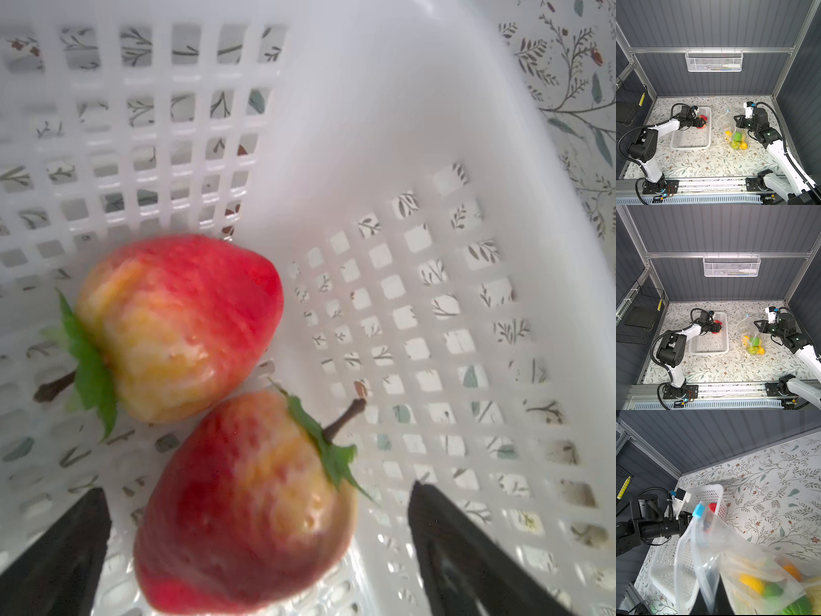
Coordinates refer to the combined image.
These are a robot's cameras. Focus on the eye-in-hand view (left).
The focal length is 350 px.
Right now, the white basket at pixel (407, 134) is 106 mm from the gripper tips.
